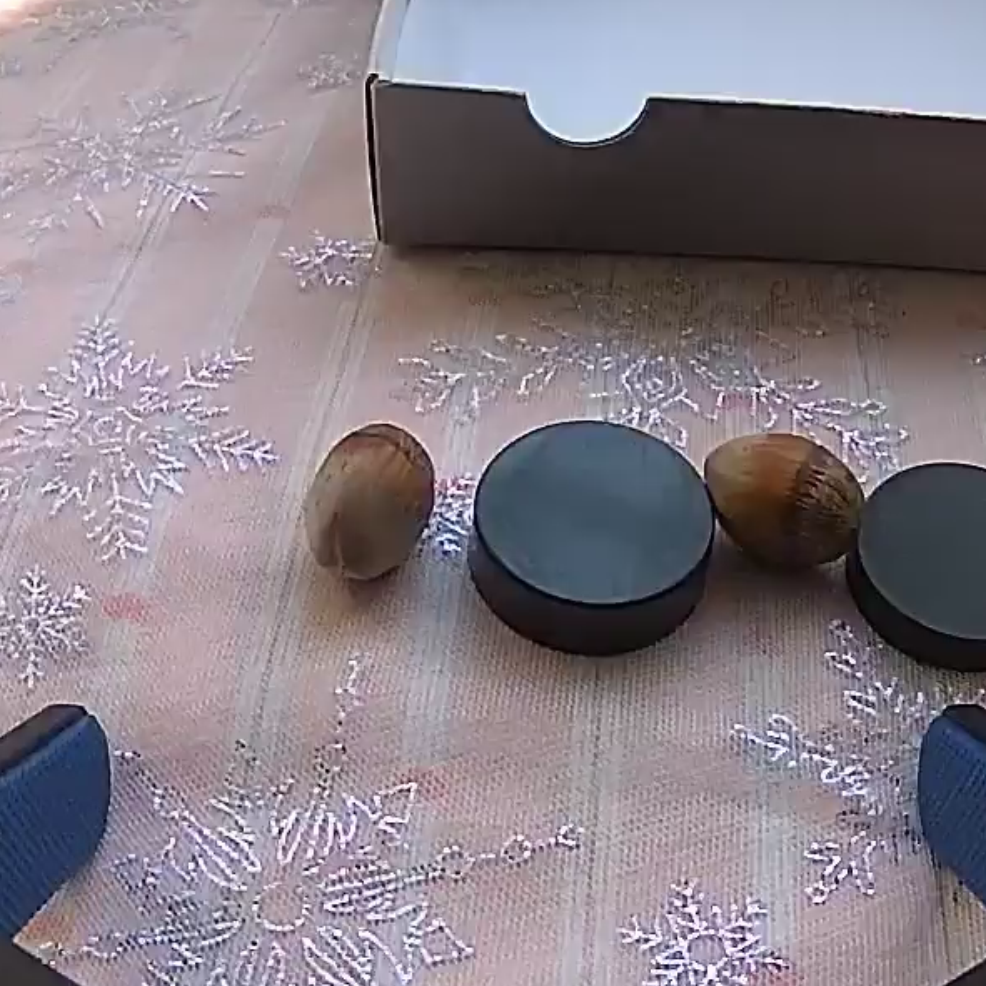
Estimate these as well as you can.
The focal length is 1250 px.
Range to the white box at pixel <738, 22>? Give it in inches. 11.7 inches.
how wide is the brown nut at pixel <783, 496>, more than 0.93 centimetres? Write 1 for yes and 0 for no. 1
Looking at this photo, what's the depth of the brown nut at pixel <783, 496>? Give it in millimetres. 167 millimetres.
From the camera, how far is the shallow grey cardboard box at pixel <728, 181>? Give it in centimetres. 21.3 centimetres.
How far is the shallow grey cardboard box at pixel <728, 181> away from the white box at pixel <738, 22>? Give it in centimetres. 10.4 centimetres.
